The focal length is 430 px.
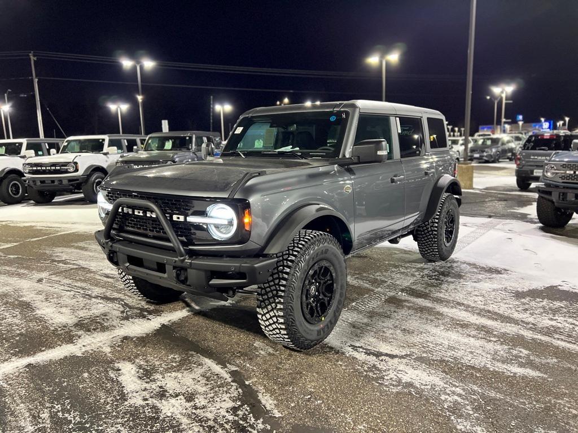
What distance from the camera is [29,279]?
18.1ft

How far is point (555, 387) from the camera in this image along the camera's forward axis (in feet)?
9.75

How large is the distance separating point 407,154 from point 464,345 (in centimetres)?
242

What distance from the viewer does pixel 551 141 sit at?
42.7 ft

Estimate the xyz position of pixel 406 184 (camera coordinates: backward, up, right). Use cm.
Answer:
(-500, 38, 137)

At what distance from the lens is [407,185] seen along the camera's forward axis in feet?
16.5

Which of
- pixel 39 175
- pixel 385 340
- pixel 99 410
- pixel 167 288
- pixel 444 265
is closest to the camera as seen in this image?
pixel 99 410

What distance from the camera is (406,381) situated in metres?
3.05

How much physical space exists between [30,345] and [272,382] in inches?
86.1

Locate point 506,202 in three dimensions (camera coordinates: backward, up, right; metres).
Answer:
(-11.53, 0.37, 5.81)

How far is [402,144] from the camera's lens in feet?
16.8

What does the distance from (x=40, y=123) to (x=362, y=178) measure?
26.8m

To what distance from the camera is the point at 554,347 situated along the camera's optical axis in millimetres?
3549

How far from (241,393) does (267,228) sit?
3.80 ft

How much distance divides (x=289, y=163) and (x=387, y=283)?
2176 millimetres

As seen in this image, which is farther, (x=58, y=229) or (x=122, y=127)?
(x=122, y=127)

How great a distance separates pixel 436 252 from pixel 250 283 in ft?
12.0

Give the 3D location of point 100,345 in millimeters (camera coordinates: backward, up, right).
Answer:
(-3674, -1099, -1604)

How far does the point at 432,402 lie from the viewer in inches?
110

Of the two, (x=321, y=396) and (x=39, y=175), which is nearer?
(x=321, y=396)

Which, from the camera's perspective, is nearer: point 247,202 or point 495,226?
point 247,202

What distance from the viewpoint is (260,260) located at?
3088 millimetres

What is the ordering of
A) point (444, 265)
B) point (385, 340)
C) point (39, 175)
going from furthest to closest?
1. point (39, 175)
2. point (444, 265)
3. point (385, 340)
